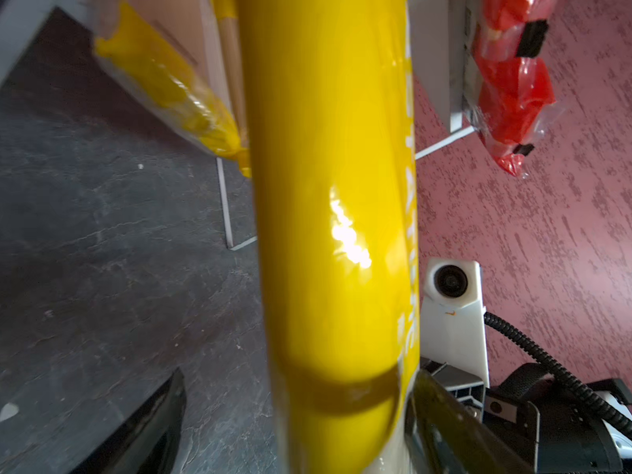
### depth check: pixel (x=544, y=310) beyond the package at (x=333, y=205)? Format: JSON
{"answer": true}

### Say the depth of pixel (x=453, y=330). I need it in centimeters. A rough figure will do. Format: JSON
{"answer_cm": 19}

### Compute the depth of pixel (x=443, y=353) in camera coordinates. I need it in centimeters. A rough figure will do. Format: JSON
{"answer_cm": 19}

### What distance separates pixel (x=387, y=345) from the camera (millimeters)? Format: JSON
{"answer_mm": 74}

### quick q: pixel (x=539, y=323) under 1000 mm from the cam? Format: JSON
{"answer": true}

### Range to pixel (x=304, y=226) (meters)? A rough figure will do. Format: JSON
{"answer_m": 0.06}

